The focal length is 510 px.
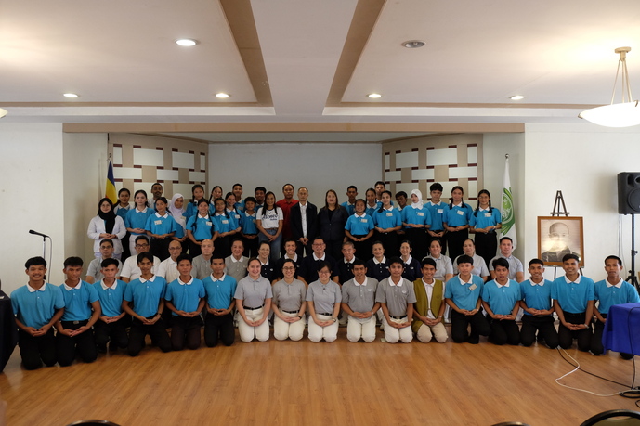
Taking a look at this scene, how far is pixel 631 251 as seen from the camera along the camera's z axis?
782 centimetres

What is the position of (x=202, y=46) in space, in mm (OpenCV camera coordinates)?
(-993, -1399, 4297)

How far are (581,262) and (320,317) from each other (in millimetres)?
4229

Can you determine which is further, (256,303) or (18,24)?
(256,303)

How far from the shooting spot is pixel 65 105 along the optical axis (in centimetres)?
685

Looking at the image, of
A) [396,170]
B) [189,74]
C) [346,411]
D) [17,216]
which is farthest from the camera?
[396,170]

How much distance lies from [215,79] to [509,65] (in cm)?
300

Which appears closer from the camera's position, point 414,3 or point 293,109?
point 414,3

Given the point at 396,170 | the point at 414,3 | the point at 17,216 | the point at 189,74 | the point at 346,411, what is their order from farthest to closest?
the point at 396,170, the point at 17,216, the point at 189,74, the point at 346,411, the point at 414,3

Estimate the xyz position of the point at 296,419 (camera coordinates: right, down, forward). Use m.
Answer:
(-0.18, 1.56, 3.87)

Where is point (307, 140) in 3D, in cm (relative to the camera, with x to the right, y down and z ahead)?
(-24, -147, 1036)

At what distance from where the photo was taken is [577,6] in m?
3.46

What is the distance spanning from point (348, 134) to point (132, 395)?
6.56m

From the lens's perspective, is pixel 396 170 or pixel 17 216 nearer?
pixel 17 216

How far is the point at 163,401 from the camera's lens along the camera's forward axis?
422 cm

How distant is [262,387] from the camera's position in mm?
4539

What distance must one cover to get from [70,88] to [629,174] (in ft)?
25.1

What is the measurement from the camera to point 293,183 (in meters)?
10.5

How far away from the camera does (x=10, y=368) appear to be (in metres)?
5.12

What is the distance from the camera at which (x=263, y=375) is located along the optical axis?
4871mm

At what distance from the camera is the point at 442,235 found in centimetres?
786

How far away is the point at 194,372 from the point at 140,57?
3.01m

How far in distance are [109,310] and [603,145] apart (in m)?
7.38
